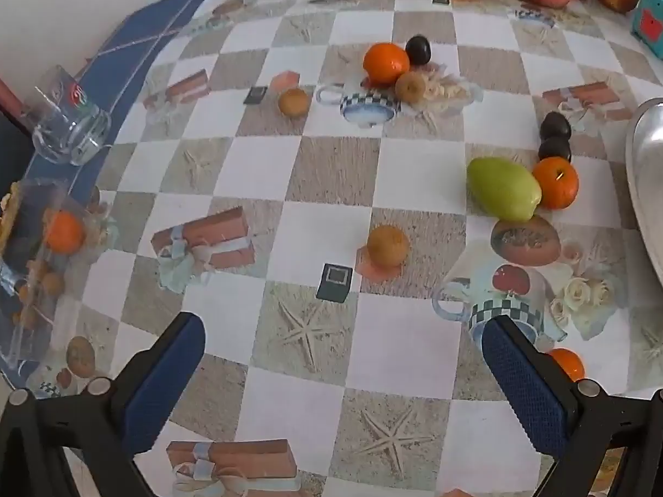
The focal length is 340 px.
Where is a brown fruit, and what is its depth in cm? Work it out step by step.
Pixel: (387, 242)
Edge pixels: (367, 246), (409, 246)
Size in pixels = 409 - 367 = 42 px
Real size ~ 2.6 cm
Depth = focal length * real size / size in pixels = 340 * 2.6 / 42 = 21.0 cm
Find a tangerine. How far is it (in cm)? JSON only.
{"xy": [384, 63], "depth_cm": 26.7}
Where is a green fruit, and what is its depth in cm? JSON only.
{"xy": [502, 186], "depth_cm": 19.4}
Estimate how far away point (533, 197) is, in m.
0.19
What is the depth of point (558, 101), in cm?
25.3
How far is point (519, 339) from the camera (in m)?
0.09
